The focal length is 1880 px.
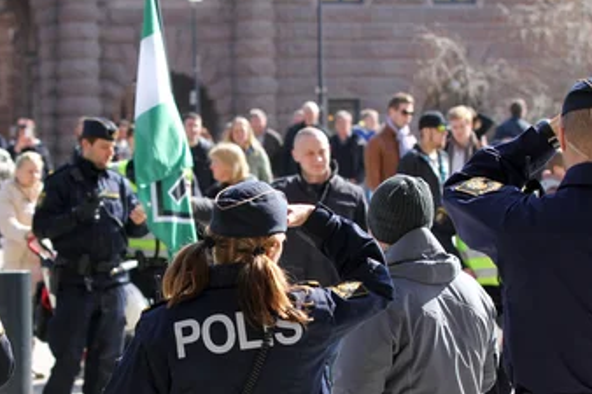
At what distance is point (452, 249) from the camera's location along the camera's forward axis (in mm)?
12609

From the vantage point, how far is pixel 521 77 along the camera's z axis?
1576 inches

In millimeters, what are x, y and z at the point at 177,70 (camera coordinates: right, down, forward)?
(-2506, -2673, 39911)

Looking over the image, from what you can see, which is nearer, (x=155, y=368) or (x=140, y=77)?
(x=155, y=368)

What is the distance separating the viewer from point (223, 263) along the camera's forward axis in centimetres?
519

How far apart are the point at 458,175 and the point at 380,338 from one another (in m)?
0.78

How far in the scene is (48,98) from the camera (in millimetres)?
39456

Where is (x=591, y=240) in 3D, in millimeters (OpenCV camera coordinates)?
(845, 126, 5418)

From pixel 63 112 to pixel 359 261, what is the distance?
33888 mm

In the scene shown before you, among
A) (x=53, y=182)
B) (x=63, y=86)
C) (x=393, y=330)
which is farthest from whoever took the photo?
(x=63, y=86)

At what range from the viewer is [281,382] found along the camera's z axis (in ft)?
16.7

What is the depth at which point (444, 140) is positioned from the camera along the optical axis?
13775mm

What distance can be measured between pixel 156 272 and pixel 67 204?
2298 millimetres

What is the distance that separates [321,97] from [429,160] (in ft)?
82.4

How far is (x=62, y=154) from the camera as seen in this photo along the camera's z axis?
39680 mm

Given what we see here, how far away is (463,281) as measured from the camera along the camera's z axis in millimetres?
6745

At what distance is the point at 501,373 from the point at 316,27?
2994 centimetres

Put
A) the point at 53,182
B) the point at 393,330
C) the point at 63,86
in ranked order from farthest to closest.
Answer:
the point at 63,86
the point at 53,182
the point at 393,330

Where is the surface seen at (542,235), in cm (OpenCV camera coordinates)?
(71, 11, 548)

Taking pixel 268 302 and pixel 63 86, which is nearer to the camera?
pixel 268 302

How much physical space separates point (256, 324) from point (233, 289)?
126mm

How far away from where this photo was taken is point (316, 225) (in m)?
5.73
